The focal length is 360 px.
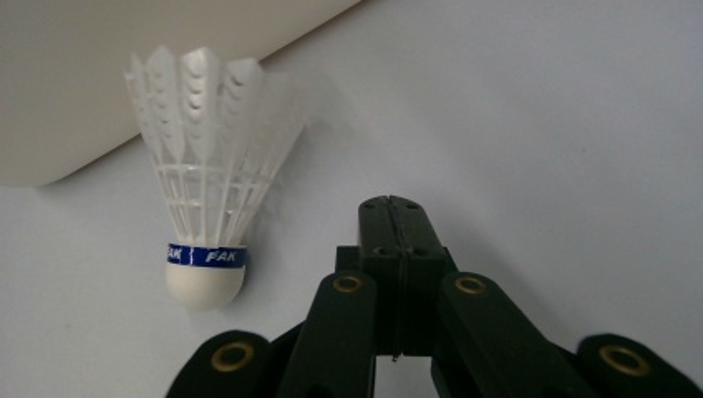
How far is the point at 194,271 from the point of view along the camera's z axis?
0.413 feet

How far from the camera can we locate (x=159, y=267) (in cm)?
14.7

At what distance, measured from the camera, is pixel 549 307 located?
0.363 feet

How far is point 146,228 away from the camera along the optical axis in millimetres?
156

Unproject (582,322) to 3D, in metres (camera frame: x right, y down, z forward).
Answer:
(0.069, 0.037, 0.107)

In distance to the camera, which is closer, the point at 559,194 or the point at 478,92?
the point at 559,194

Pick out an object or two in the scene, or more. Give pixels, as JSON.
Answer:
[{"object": "shuttlecock", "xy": [206, 189]}]

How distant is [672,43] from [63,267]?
265 mm

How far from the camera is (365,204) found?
10.1cm

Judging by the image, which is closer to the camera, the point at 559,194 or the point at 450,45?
the point at 559,194

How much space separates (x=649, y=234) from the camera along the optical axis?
0.369ft

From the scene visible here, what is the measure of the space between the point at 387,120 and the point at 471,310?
10.2cm

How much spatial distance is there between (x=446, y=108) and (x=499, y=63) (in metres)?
0.030

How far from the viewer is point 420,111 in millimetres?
148

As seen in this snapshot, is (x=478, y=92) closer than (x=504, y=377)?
No

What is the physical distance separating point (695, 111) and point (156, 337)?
21.0 cm

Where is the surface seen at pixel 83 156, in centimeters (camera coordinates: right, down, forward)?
(-11.9, -1.9, 15.9)

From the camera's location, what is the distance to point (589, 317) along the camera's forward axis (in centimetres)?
10.7
